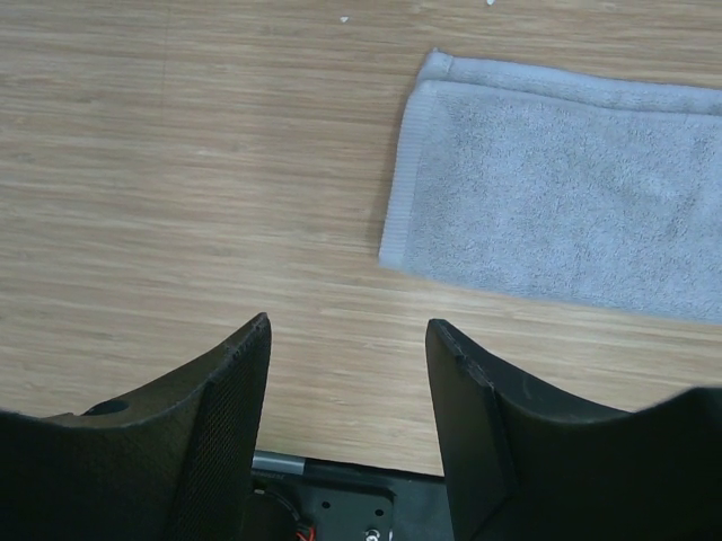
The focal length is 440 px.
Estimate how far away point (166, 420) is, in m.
0.07
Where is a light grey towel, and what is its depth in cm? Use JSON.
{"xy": [547, 183], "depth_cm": 26.3}
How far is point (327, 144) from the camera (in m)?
0.27
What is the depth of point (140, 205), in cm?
29.5
